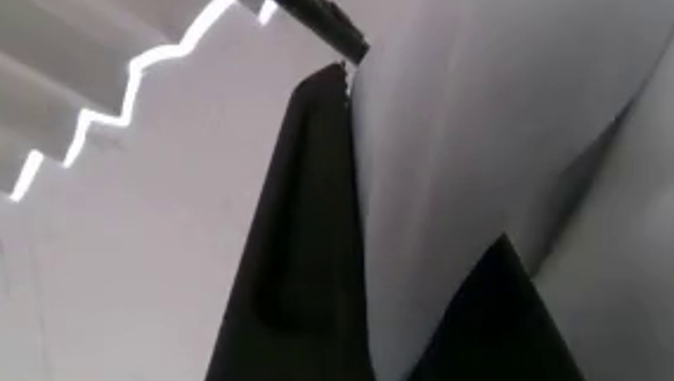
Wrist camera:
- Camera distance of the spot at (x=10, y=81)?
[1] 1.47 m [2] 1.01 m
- 1
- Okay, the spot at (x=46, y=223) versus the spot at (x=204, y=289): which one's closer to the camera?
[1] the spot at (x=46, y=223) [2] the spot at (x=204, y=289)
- 2
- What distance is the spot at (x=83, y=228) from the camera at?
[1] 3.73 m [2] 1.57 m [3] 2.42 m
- 2
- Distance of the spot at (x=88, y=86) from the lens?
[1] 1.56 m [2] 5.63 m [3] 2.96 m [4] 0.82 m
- 1
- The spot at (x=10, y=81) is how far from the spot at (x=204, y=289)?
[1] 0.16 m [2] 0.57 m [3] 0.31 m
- 2
